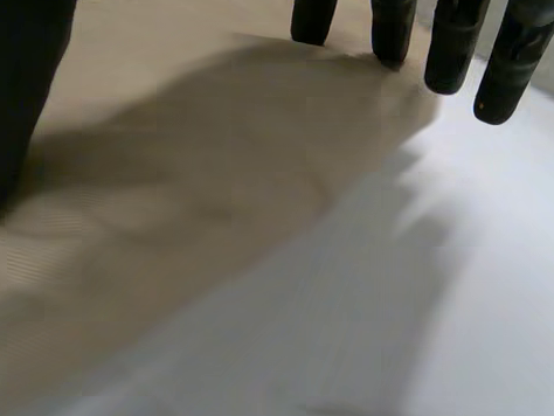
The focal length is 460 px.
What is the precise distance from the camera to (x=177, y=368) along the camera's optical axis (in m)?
0.11

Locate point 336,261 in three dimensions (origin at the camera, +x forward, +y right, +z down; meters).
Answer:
(0.155, 0.020, 0.018)

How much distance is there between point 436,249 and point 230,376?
104 millimetres

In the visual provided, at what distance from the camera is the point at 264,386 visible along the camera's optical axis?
111mm

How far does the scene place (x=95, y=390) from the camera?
10.0 cm

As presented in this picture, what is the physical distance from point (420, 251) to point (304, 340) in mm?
71

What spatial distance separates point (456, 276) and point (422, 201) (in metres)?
0.05

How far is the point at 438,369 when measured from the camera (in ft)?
0.43

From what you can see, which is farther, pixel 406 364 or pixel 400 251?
pixel 400 251

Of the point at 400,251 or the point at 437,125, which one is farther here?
the point at 437,125

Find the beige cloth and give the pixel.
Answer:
(132, 181)

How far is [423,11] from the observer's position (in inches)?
22.01

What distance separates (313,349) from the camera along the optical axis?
123mm

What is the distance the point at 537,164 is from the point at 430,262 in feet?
0.57

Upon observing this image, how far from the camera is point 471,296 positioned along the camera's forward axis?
0.529 ft

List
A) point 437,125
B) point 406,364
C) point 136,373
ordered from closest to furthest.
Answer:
point 136,373
point 406,364
point 437,125

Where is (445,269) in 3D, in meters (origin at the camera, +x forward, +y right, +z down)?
(0.170, 0.064, 0.023)

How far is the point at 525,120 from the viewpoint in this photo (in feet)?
1.22
